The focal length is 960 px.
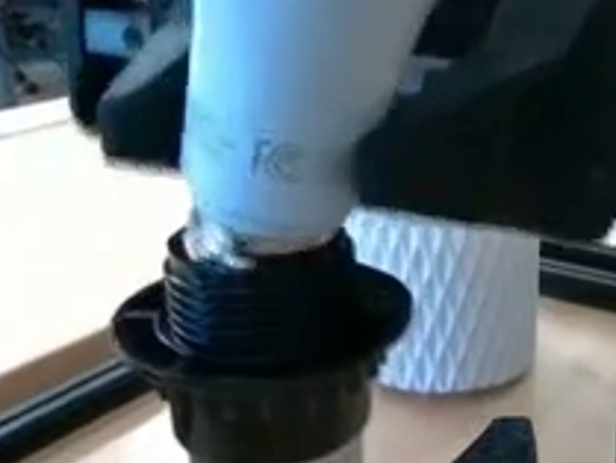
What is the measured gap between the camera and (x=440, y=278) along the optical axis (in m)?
0.522

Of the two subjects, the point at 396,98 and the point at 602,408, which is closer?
the point at 396,98

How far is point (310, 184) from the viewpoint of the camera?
171 millimetres

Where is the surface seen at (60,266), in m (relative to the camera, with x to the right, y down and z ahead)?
(-0.198, 0.031, 0.845)

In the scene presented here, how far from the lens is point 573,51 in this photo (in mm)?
184

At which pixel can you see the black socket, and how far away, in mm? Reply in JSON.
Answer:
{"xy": [266, 358], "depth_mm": 186}

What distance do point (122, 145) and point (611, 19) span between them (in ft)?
0.318

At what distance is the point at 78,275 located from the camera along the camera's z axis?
82.8 centimetres

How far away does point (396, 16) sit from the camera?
163mm

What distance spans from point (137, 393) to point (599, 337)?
293 millimetres

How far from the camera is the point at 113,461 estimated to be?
52.5 cm

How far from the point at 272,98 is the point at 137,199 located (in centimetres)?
85.9

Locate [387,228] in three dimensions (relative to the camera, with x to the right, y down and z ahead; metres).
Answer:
(0.045, -0.001, 0.526)

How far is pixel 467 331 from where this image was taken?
1.752 ft

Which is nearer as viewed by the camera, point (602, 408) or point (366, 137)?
point (366, 137)

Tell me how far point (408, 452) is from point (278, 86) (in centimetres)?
37.2

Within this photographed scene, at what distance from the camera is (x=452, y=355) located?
0.538 m
